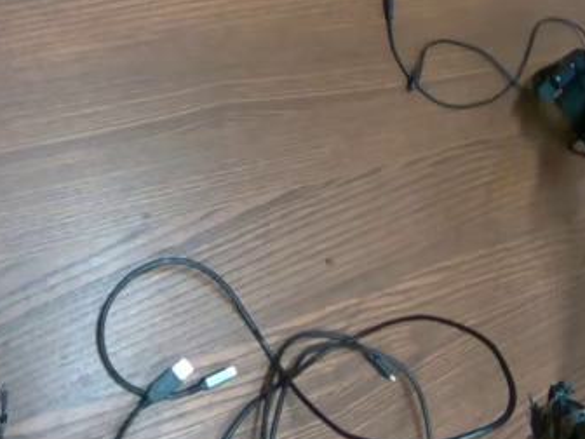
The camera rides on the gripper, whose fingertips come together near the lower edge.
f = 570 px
<question>Distance from the end of the fingers to the small plug at (168, 384), please. (in m) Number only.</question>
<answer>0.386</answer>
